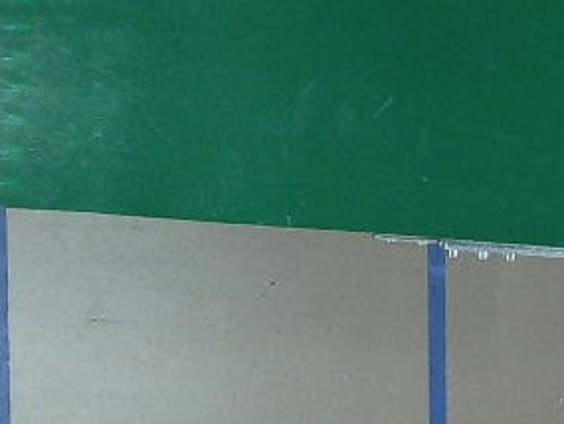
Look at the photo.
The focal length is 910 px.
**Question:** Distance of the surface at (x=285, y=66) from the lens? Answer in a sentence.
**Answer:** Measured from the camera, the surface at (x=285, y=66) is 44.2 cm away.

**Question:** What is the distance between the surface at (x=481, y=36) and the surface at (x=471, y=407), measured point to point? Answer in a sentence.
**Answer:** The surface at (x=481, y=36) and the surface at (x=471, y=407) sit about 21.5 cm from each other.

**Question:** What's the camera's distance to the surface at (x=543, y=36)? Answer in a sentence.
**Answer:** From the lens, the surface at (x=543, y=36) is about 42.5 cm away.

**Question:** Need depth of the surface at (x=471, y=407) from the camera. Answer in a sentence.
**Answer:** In this image, the depth of the surface at (x=471, y=407) is roughly 52.1 cm.

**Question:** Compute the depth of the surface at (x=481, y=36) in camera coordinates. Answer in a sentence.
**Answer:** The surface at (x=481, y=36) sits 42.9 cm from the camera.

